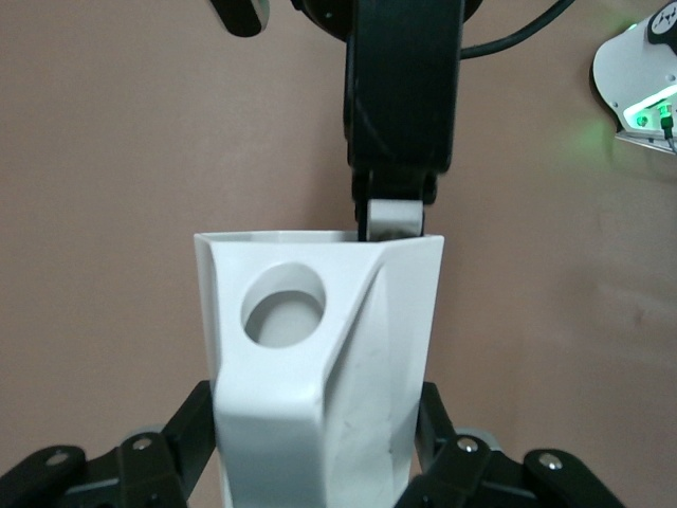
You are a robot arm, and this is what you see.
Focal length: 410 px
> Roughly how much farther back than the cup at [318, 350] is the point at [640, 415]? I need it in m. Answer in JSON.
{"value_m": 0.431}
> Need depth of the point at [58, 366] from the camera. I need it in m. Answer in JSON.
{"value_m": 0.438}
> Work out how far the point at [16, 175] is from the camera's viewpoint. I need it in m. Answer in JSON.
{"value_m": 0.460}
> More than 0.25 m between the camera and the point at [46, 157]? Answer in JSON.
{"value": true}
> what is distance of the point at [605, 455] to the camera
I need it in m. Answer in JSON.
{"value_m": 0.544}
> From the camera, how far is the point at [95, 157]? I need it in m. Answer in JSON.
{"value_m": 0.480}
